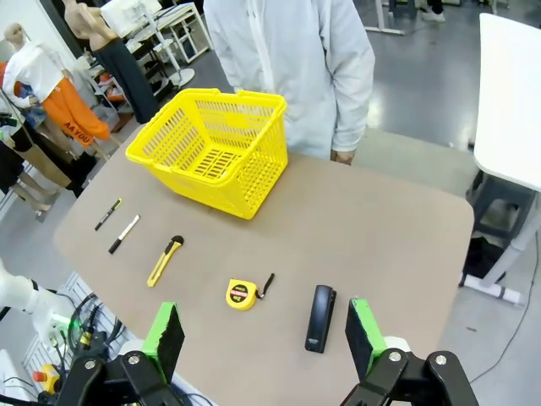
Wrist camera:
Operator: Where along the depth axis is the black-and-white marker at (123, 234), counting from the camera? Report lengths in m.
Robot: 0.803
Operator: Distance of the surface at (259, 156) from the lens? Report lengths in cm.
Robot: 61.1
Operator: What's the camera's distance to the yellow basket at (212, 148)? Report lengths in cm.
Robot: 88.7
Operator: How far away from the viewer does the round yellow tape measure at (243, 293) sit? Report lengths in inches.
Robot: 23.2
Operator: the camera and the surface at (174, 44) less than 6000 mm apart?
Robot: yes
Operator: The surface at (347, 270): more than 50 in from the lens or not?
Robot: no
